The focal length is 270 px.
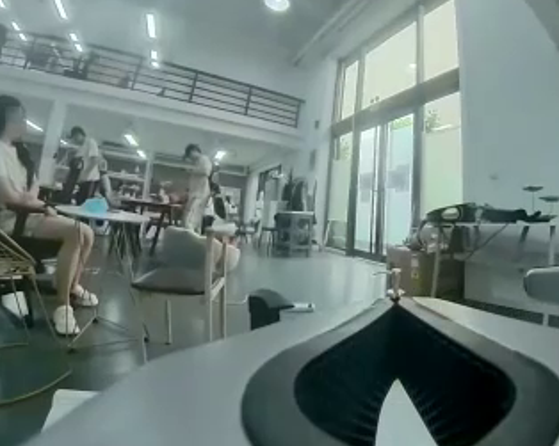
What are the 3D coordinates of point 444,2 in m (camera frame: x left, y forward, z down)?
(-2.227, 2.693, -3.388)

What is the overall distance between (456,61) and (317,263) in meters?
3.568

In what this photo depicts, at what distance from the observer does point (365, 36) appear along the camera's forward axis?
4504 mm

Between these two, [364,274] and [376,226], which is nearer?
[364,274]

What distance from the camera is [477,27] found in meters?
1.946

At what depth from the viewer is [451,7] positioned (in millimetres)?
2576

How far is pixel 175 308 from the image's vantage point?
209.8 centimetres

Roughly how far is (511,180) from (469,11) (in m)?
2.232

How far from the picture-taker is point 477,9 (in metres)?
1.903

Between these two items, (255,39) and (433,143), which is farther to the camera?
(255,39)

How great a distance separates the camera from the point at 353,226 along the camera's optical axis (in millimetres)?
4773

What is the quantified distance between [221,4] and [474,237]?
6.918 m

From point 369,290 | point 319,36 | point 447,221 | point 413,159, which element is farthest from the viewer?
point 319,36

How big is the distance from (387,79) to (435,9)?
1.453 metres

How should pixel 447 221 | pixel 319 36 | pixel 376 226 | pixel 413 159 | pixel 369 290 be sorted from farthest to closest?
1. pixel 319 36
2. pixel 376 226
3. pixel 413 159
4. pixel 369 290
5. pixel 447 221

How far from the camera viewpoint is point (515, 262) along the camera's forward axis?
1.707m

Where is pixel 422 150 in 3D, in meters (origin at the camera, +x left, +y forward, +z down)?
(-1.917, 3.224, -0.988)

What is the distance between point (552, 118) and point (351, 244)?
148.72 inches

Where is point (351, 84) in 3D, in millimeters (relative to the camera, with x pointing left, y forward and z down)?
(-1361, 5073, -2923)

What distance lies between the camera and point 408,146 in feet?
11.450

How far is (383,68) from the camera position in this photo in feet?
13.430

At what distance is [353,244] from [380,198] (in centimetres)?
107.3

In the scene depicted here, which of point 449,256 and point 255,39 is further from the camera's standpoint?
point 255,39
